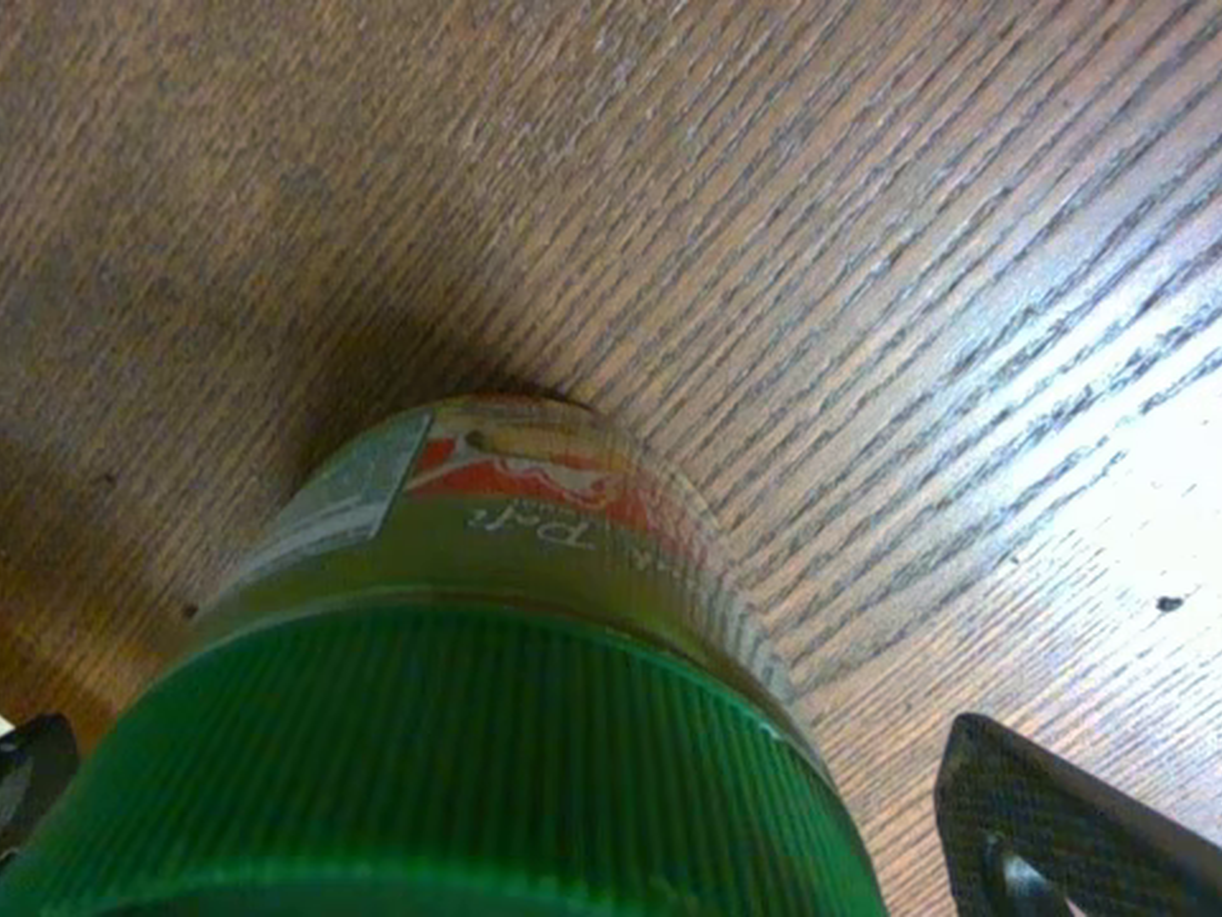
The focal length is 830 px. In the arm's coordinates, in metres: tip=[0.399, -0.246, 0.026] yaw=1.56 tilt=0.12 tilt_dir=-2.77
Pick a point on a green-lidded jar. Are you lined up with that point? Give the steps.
Green-lidded jar: at (464, 727)
Spot straight below the gripper: (527, 615)
Error right in the picture ≈ 0.000 m
Error up in the picture ≈ 0.034 m, after correcting for the viewing angle (in raw pixels, the point is below the landing spot)
Picture right, in the arm's axes = (cos(yaw), sin(yaw)) = (cos(1.56), sin(1.56)) = (0.011, 1.000)
Picture up, in the arm's axes = (-sin(yaw), cos(yaw)) = (-1.000, 0.011)
Move = error right × picture right + error up × picture up = 0.000 × (0.011, 1.000) + 0.034 × (-1.000, 0.011) = (-0.034, 0.000) m
New position = tip + move = (0.399, -0.246) + (-0.034, 0.000) = (0.365, -0.246) m
Length of the move = √((-0.034)² + 0.000²) = 0.034 m
Lined up (within 0.02 m)? 0.034 ≥ 0.02, so no
